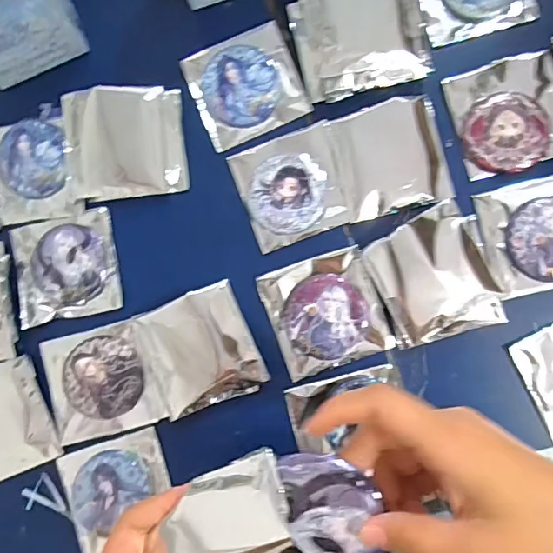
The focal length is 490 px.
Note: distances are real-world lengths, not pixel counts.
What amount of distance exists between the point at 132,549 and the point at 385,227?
1.027ft

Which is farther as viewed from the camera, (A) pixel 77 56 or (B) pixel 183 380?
(A) pixel 77 56

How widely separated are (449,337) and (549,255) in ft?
0.359

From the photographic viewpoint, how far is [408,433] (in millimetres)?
210

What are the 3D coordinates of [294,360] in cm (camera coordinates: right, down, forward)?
(1.6, 7.4, 43.2)

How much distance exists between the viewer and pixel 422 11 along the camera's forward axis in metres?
0.446

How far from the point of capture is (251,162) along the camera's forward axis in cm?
44.7

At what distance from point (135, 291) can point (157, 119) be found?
0.161 meters

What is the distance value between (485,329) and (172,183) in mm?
310

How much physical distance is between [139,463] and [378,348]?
0.769 feet

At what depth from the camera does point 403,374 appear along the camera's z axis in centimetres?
43.0

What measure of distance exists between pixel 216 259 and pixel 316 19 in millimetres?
227

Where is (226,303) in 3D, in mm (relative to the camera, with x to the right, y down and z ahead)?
(-44, 23, 426)

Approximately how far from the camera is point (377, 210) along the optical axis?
43.7cm

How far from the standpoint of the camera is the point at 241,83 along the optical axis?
17.81 inches

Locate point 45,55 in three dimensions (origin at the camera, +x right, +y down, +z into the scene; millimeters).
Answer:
(-216, -207, 459)

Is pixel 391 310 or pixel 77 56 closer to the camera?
pixel 391 310

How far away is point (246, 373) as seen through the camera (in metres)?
0.424

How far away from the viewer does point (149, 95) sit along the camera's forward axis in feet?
1.482

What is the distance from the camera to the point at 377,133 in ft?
1.454
